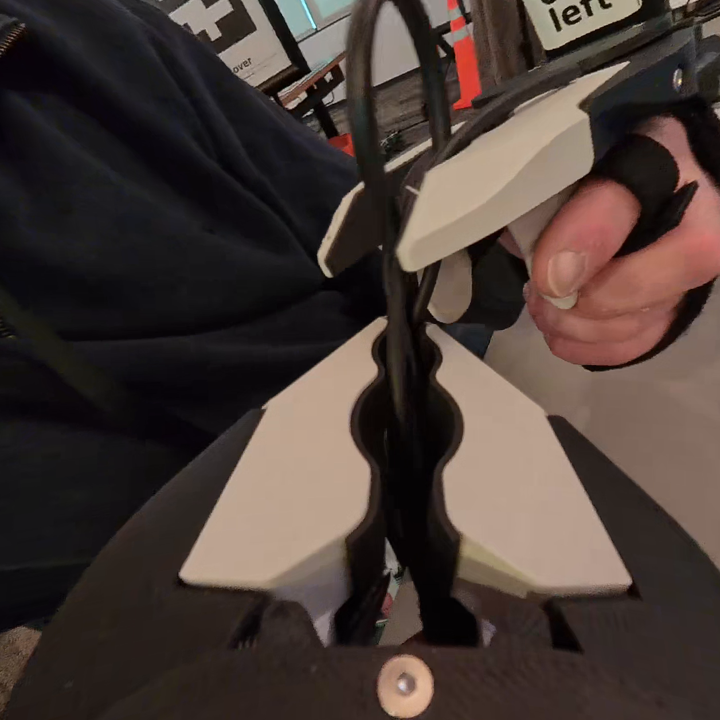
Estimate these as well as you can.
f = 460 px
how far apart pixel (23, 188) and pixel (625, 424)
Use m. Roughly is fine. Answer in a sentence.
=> Between pixel (23, 188) and pixel (625, 424), the distance is 0.39 m.
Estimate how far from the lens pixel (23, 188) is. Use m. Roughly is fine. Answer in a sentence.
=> The range from the camera to pixel (23, 188) is 0.26 m.
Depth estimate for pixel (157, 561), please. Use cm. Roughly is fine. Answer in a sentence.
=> The camera sees pixel (157, 561) at a depth of 7 cm.
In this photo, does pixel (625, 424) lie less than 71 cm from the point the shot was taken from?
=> Yes.
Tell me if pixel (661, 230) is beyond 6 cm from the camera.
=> Yes.
